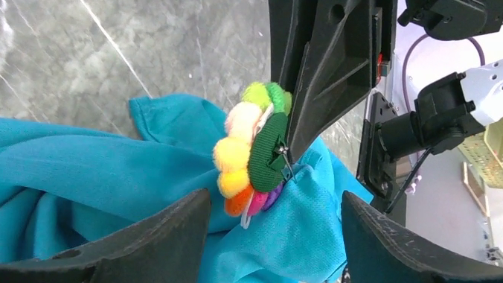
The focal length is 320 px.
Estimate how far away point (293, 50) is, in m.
0.17
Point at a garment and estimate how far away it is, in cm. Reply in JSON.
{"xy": [71, 182], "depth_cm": 16.3}
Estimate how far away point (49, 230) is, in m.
0.16
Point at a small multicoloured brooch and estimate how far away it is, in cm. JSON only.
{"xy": [250, 152], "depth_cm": 15.2}
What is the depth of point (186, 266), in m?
0.12
